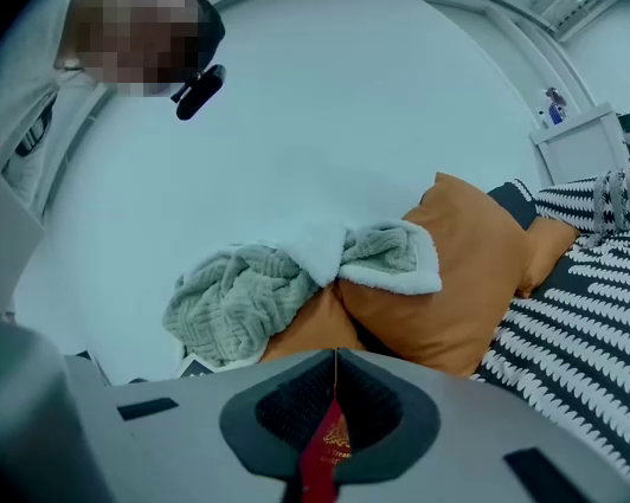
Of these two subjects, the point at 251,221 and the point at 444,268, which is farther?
the point at 251,221

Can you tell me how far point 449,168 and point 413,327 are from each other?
62.4 centimetres

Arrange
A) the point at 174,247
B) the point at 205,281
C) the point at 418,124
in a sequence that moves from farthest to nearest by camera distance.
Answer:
the point at 174,247 > the point at 418,124 > the point at 205,281

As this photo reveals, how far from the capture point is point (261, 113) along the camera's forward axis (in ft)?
2.051

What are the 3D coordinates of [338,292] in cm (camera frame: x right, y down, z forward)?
(5.2, 9.5, 39.8)

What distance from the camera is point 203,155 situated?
65.1cm

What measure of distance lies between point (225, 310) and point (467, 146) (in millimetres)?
1021

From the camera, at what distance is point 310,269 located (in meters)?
0.353

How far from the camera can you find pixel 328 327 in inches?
14.72

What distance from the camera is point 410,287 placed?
309mm

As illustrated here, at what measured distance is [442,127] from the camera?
551 mm

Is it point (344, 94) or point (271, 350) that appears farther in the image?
point (344, 94)

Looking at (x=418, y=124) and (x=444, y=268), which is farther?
(x=418, y=124)

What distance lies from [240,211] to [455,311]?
69.7cm

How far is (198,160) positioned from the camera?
65.4 centimetres

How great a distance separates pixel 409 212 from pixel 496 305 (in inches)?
13.34

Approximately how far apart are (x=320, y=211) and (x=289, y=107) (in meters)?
0.458

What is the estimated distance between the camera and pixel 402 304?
1.048 ft

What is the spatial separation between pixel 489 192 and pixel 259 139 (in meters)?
0.942

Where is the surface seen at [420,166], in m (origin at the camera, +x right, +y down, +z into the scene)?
(0.382, -0.321, 0.562)

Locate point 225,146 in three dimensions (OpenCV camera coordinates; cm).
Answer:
(-36.4, -42.3, 64.0)

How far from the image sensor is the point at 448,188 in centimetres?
43.7

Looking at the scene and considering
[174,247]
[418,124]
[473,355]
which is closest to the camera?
[473,355]
